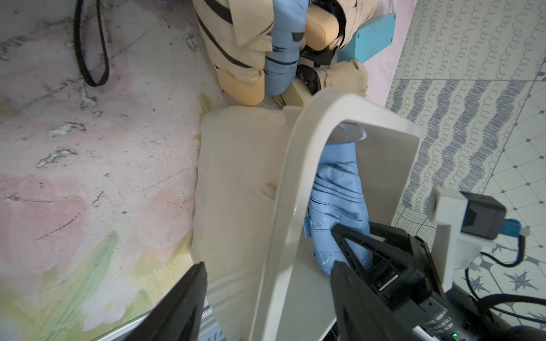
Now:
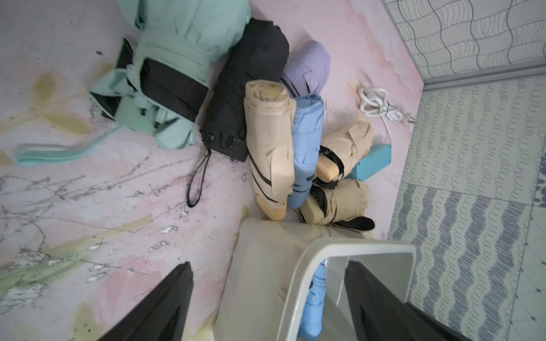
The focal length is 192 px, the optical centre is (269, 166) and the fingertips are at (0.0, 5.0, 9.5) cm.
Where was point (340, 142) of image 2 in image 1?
out of view
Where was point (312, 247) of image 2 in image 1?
[316, 100]
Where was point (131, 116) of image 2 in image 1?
out of view
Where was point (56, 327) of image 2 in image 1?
out of view
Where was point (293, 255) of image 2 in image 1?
[283, 130]
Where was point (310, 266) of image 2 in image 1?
[318, 132]
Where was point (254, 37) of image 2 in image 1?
out of view
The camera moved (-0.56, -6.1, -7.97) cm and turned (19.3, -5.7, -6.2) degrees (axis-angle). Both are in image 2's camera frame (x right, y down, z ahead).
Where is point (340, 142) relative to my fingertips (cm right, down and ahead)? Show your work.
Match in image 1: out of view, so can't triangulate
Depth by eye ~ 32.1 cm
Right of the camera ~ 11.9 cm
Down from the camera ~ -3.7 cm
Offset = (right, down, depth) - fingertips = (11.9, -3.7, 32.1) - (0.0, 5.0, 9.5) = (11.9, -8.7, 22.6) cm
Would closing now pinch that exact spot? no
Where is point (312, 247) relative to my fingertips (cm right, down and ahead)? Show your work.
Match in image 1: (316, 100)
Lens distortion: small, but non-square pixels can throw off triangulation
Depth by eye ~ 16.2 cm
Right of the camera ~ 3.6 cm
Down from the camera ~ 6.5 cm
Offset = (right, down, depth) - fingertips = (3.6, 6.5, 16.2) - (0.0, 5.0, 9.5) = (3.6, 1.5, 6.7) cm
Would closing now pinch that exact spot? no
